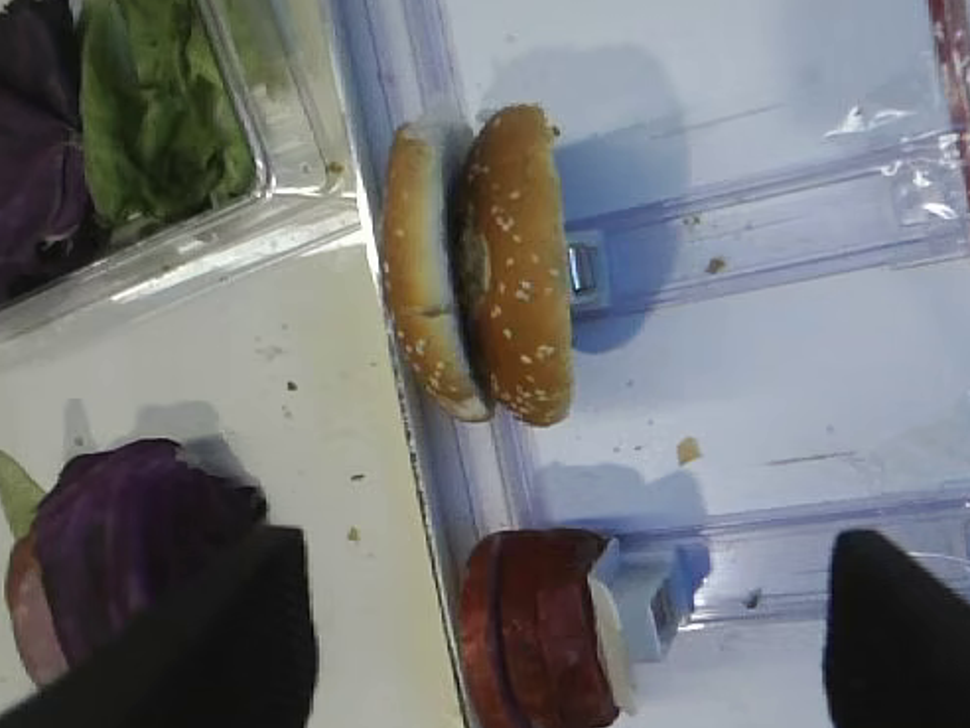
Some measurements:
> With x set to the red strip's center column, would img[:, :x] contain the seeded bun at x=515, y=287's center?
Yes
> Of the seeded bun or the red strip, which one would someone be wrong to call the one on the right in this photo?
The seeded bun
